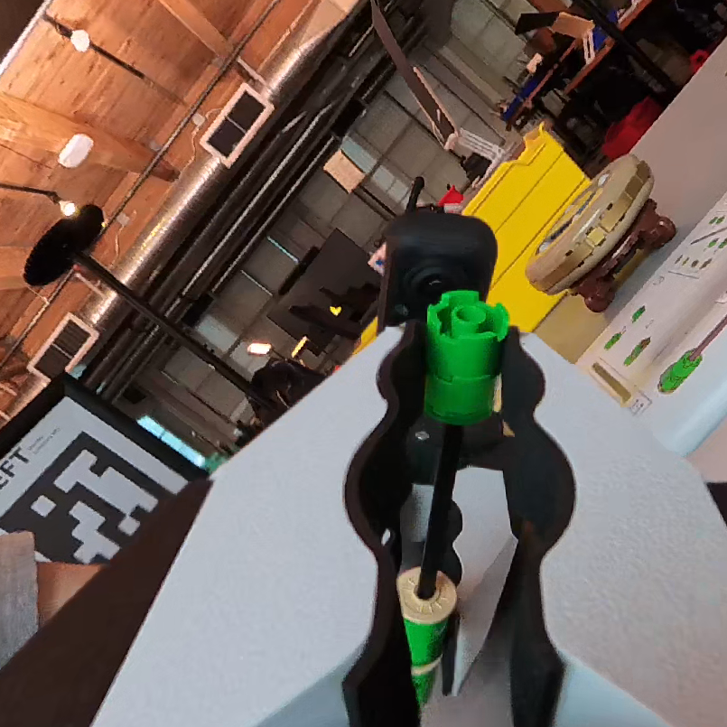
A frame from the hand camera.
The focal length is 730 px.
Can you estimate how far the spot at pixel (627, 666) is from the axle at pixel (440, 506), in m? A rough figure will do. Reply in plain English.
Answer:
The straight-line distance between the axle at pixel (440, 506) and the spot at pixel (627, 666) is 0.12 metres.
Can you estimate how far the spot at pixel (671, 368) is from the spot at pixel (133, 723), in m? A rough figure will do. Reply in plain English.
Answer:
The straight-line distance between the spot at pixel (133, 723) and the spot at pixel (671, 368) is 0.23 metres.
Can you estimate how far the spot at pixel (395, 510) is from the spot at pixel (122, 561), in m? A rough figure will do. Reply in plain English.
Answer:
The straight-line distance between the spot at pixel (122, 561) and the spot at pixel (395, 510) is 0.04 metres.
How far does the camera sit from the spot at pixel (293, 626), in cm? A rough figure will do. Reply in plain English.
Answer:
The camera is separated from the spot at pixel (293, 626) by 8 centimetres.
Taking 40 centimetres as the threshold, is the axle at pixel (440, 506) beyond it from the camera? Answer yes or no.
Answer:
no
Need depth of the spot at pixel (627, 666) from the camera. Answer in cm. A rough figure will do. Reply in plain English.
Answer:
The spot at pixel (627, 666) has a depth from the camera of 7 centimetres.
